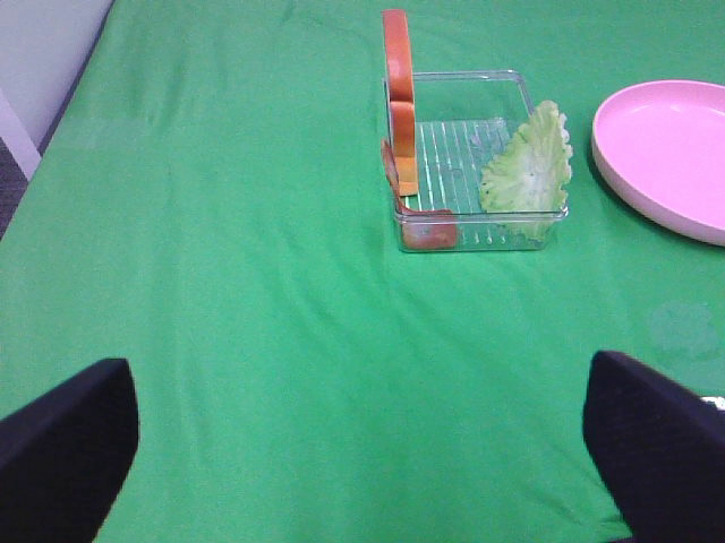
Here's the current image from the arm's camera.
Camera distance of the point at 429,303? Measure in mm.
Roughly 429 mm from the viewpoint.
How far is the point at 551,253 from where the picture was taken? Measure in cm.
Around 46.0 cm.
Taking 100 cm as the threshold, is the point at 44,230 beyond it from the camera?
No.
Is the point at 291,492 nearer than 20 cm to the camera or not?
No.
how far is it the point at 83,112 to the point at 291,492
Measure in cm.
Straight line: 44.4 cm.
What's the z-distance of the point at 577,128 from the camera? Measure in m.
I'd say 0.563 m.
